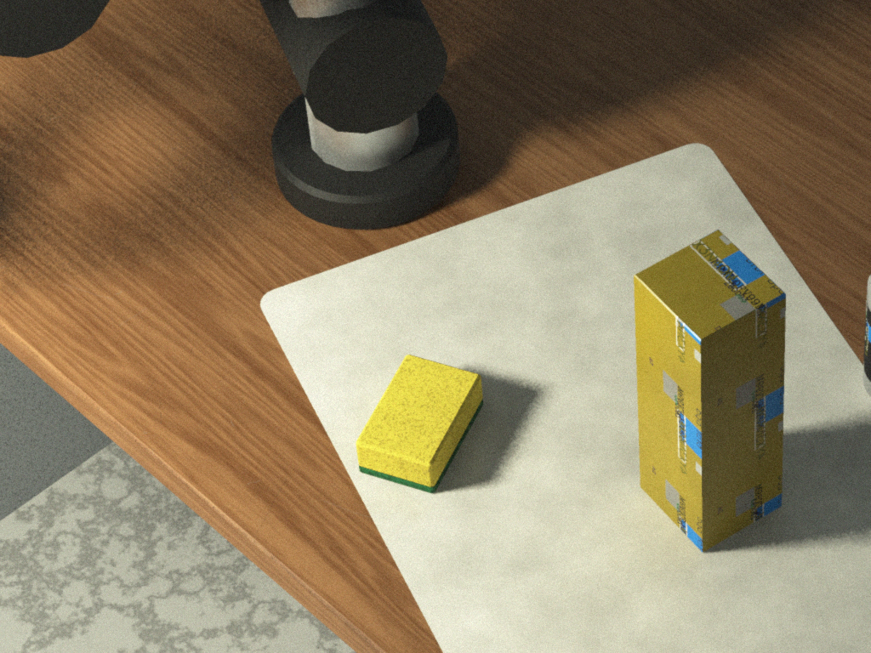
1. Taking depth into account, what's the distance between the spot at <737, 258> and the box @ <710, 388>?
Close to 0.08 meters.
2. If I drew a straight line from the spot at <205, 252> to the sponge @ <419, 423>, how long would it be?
I'd say 0.26 meters.
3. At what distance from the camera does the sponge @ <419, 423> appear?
2.16 meters from the camera.
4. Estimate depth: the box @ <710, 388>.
Roughly 1.99 meters from the viewpoint.
